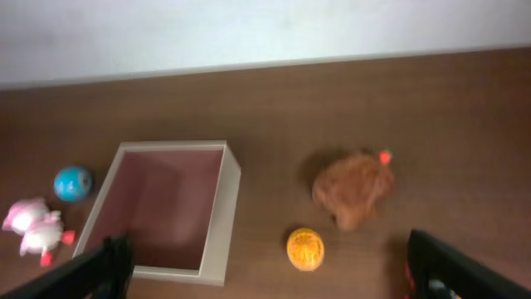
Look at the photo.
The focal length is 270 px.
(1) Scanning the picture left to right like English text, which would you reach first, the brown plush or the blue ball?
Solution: the blue ball
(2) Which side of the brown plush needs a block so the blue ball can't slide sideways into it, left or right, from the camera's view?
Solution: left
